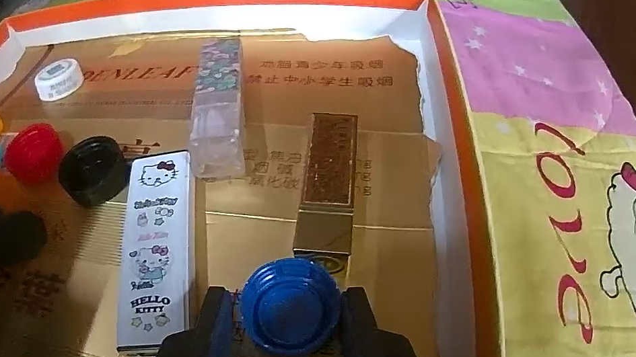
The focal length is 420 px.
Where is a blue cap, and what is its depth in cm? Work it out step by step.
Pixel: (291, 302)
Endpoints: (290, 257), (290, 355)
Apparent size = 355 - 257 = 98 px
Actual size ≈ 2.9 cm
Distance from the camera = focal length * actual size / apparent size = 420 * 2.9 / 98 = 12.4 cm
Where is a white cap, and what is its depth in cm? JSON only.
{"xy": [62, 75], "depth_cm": 20.7}
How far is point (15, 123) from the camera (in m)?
0.200
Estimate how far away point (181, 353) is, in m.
0.088
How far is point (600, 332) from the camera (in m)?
0.115
